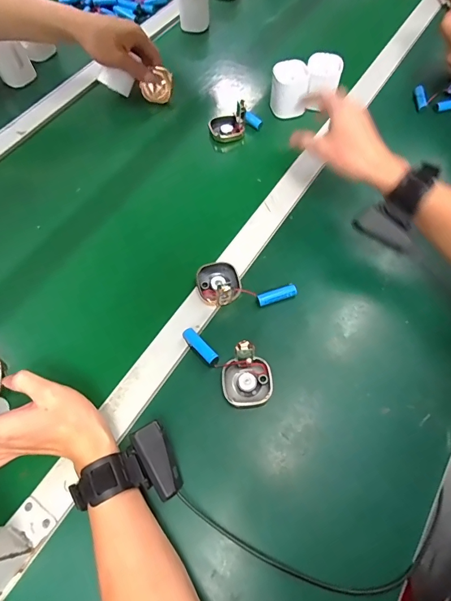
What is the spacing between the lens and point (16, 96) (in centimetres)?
74.0

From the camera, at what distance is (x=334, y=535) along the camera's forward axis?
0.440 m

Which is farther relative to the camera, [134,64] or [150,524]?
[134,64]

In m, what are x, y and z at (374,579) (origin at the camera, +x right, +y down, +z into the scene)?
(0.166, 0.311, 0.418)

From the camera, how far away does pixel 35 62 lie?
0.724 m

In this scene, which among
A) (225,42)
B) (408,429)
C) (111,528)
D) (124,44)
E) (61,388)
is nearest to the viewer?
(111,528)

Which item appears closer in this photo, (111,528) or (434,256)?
(111,528)

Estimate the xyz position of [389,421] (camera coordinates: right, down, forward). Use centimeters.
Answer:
(18.9, 14.0, 43.3)

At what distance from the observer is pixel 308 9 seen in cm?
114.0

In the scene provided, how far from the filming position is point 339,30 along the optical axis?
3.299 ft

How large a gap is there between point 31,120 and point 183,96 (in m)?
0.267

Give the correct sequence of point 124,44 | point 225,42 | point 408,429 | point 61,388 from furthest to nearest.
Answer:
point 225,42 → point 124,44 → point 408,429 → point 61,388

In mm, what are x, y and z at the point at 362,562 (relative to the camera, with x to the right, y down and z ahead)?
(155, 297, 425)

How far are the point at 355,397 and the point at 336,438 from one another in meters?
0.055

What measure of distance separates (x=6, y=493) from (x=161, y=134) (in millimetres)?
589

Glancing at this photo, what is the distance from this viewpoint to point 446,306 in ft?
1.458

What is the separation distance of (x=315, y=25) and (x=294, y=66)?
668mm

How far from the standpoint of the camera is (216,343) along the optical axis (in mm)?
467

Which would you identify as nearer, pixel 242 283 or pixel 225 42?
pixel 242 283

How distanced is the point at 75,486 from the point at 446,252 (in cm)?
44.4

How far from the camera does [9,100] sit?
736 mm

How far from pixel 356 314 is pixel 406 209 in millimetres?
141

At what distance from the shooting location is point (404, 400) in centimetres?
42.8
